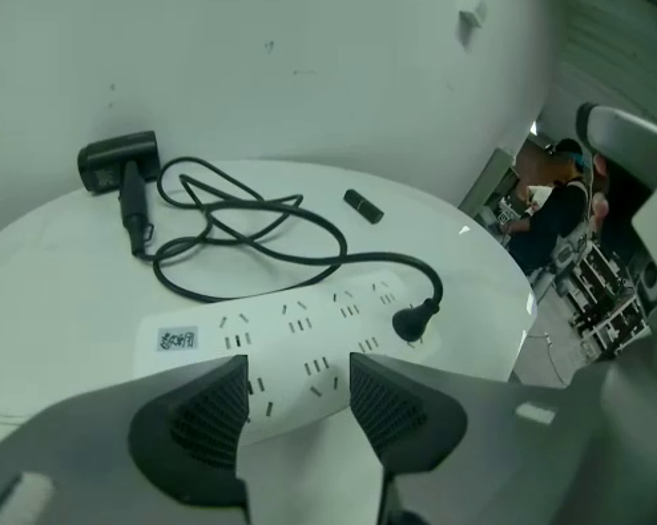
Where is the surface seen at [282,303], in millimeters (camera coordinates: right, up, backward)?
(-34, -31, -144)

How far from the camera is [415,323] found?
0.151 metres

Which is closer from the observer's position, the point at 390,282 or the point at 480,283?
the point at 390,282

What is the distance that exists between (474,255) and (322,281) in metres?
0.333

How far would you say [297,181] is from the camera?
33.1 cm

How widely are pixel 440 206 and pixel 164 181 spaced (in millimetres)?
599

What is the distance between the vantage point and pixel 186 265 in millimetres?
157

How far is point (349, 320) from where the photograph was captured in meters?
0.150

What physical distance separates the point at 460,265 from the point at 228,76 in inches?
18.96

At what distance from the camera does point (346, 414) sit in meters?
0.118

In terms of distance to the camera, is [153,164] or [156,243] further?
[153,164]

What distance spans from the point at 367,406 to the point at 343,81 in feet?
1.610

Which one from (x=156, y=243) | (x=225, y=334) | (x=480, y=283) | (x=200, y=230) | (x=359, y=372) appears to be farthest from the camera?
(x=480, y=283)

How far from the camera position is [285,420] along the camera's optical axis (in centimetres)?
9.4

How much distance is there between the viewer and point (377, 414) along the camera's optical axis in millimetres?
72

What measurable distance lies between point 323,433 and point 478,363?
0.589ft

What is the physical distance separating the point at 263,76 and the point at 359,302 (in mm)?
372

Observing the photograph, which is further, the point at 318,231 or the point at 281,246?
the point at 318,231

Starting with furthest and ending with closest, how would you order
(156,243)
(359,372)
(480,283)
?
1. (480,283)
2. (156,243)
3. (359,372)

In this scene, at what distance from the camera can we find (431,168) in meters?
0.723

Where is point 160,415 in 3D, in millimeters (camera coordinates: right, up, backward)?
(-42, -41, -34)

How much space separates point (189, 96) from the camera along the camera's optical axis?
0.204 m

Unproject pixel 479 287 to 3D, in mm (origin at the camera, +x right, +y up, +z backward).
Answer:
(238, -40, -282)
